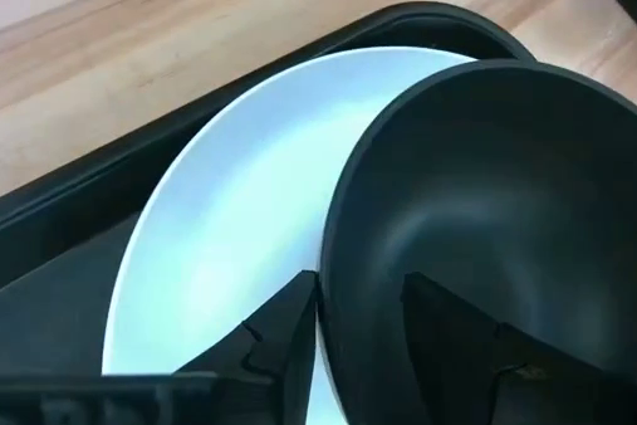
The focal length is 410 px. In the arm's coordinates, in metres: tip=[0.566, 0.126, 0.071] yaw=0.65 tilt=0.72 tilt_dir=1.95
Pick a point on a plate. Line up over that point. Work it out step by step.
Plate: at (219, 189)
Where the gripper would land: (346, 307)
Gap right in the picture ≈ -0.043 m
Gap up in the picture ≈ 0.048 m
Picture right, in the arm's axes = (cos(yaw), sin(yaw)) = (cos(0.65), sin(0.65)) = (0.796, 0.605)
Picture up, in the arm's axes = (-sin(yaw), cos(yaw)) = (-0.605, 0.796)
Move = gap right × picture right + gap up × picture up = -0.043 × (0.796, 0.605) + 0.048 × (-0.605, 0.796) = (-0.063, 0.012) m
Goal = tip + move = (0.566, 0.126) + (-0.063, 0.012) = (0.503, 0.138) m
Distance to move = √((-0.063)² + 0.012²) = 0.064 m
Lined up before the move (within 0.02 m)? 0.064 ≥ 0.02, so no
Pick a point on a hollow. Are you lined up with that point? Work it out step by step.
Hollow: at (533, 214)
Where the gripper would land: (346, 307)
Gap right in the picture ≈ 0.075 m
Gap up in the picture ≈ 0.038 m
Picture right, in the arm's axes = (cos(yaw), sin(yaw)) = (cos(0.65), sin(0.65)) = (0.796, 0.605)
Picture up, in the arm's axes = (-sin(yaw), cos(yaw)) = (-0.605, 0.796)
Move = gap right × picture right + gap up × picture up = 0.075 × (0.796, 0.605) + 0.038 × (-0.605, 0.796) = (0.037, 0.076) m
Goal = tip + move = (0.566, 0.126) + (0.037, 0.076) = (0.603, 0.202) m
Distance to move = √(0.037² + 0.076²) = 0.085 m
Lined up (within 0.02 m)? 0.085 ≥ 0.02, so no
